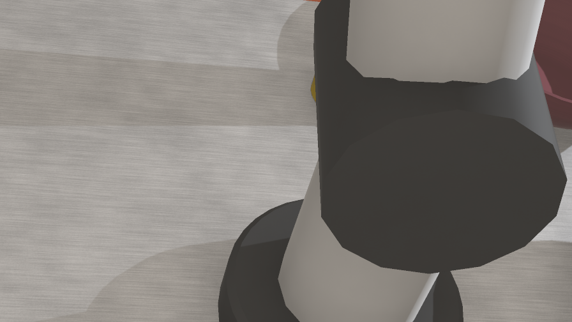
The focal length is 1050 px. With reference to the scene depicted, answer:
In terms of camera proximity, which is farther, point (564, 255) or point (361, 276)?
point (564, 255)

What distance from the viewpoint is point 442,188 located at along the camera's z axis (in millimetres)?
451

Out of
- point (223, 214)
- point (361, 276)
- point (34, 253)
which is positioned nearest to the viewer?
point (361, 276)

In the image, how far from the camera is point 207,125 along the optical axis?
71.1 centimetres

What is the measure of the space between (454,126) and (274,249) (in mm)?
206

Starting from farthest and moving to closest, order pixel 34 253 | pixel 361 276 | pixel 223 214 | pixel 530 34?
pixel 223 214 > pixel 34 253 > pixel 361 276 > pixel 530 34

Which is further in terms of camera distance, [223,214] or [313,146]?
[313,146]

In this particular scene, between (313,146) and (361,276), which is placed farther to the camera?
(313,146)

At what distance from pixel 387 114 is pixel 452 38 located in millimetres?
41

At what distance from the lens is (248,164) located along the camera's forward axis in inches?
27.36

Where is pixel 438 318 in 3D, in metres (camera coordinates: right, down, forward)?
(0.087, 0.090, 0.597)

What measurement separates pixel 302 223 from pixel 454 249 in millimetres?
96

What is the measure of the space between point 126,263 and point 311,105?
0.199m

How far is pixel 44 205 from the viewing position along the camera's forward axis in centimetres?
63.4

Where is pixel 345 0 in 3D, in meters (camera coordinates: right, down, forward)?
(0.028, -0.076, 0.494)

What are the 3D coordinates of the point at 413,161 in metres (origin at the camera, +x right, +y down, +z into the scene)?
(0.054, 0.000, 0.439)

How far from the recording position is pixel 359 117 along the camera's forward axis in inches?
17.21

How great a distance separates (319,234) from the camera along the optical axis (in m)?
0.530

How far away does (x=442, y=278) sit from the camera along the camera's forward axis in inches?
24.32

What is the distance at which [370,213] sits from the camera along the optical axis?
1.517ft

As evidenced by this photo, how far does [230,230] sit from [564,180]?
0.258 metres

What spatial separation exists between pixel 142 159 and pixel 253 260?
0.124m

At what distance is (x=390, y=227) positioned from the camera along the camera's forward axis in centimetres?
47.0
